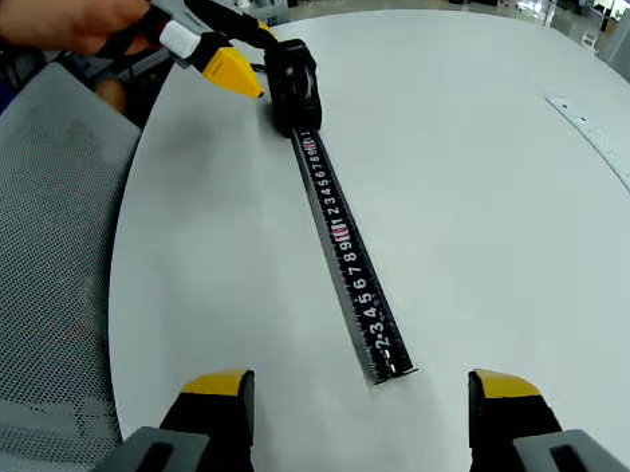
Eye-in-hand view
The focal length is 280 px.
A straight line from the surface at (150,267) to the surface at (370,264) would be 0.186 m long.
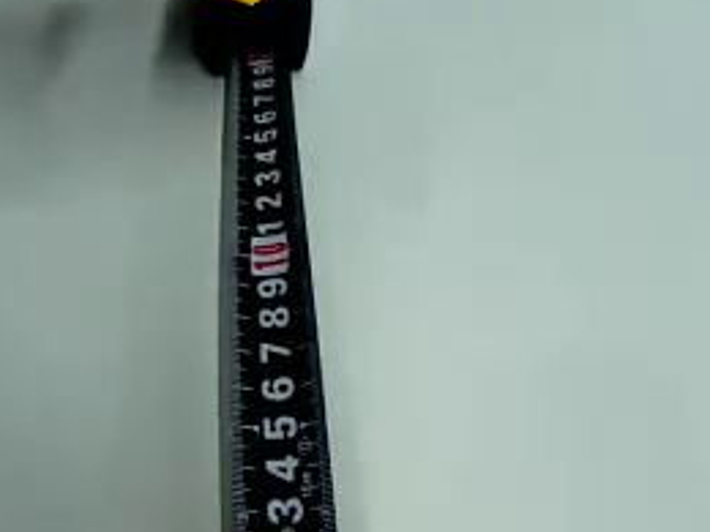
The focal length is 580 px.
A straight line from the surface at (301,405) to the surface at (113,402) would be 0.055 m long.
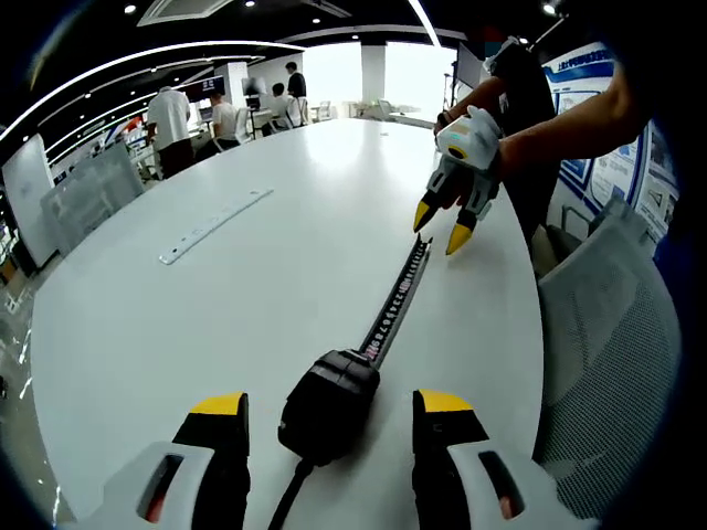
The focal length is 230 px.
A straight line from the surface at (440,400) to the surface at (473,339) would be 0.179 m long.
